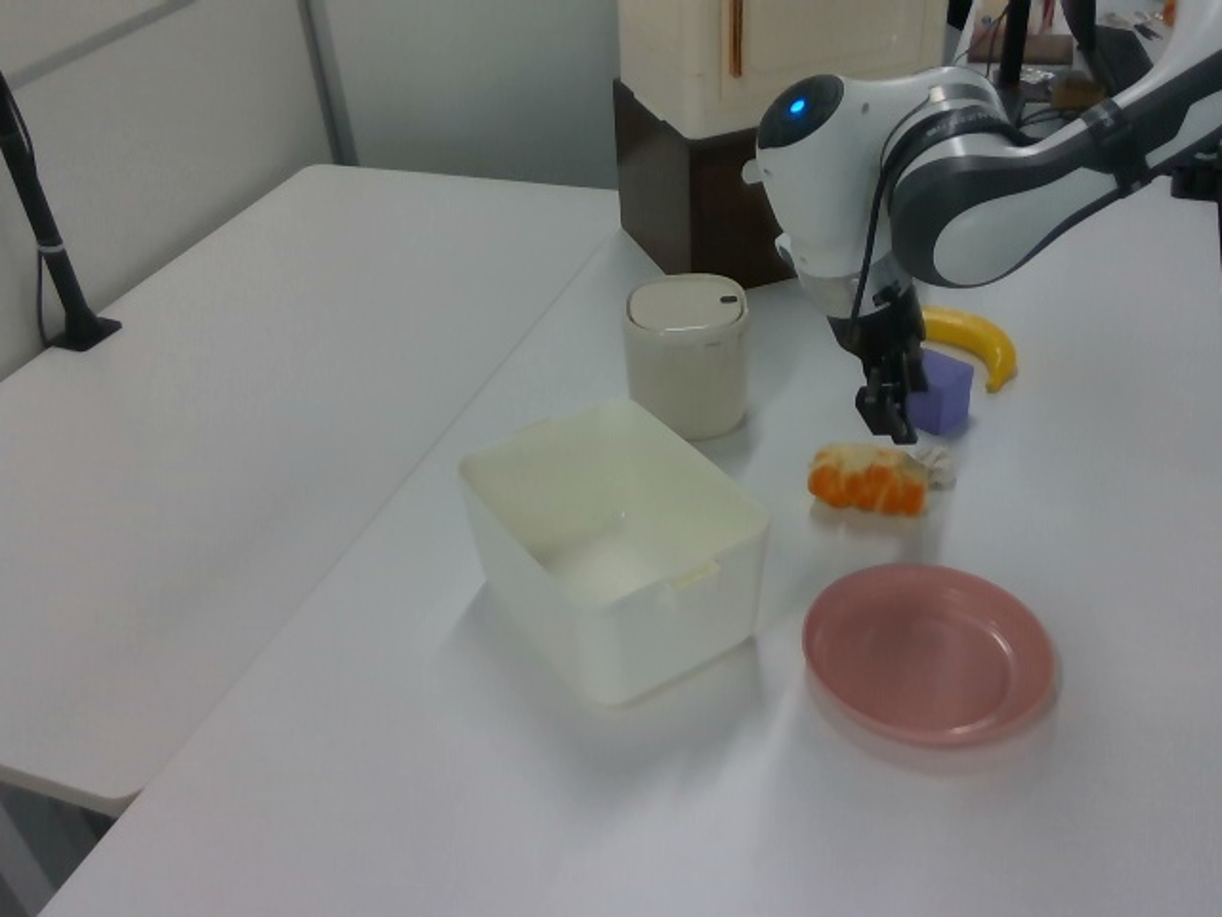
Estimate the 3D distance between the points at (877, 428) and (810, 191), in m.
0.259
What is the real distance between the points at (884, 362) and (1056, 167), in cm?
26.1
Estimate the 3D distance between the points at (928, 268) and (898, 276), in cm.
12.1
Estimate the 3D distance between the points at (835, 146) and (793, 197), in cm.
5.0
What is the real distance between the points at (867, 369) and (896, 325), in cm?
5.3
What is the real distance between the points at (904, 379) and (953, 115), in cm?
26.2
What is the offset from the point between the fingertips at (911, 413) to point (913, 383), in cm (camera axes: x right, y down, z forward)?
0.3, -2.9, 0.6
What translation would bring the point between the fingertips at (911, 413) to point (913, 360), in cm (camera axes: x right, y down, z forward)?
-0.3, -4.8, -1.8
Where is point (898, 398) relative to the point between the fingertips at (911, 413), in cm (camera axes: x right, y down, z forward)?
-2.9, -1.1, -6.6
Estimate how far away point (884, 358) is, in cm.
98.3
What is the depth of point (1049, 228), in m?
0.778
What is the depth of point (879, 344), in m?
0.964
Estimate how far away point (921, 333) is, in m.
1.066
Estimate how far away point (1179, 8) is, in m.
0.757
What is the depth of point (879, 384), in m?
0.987
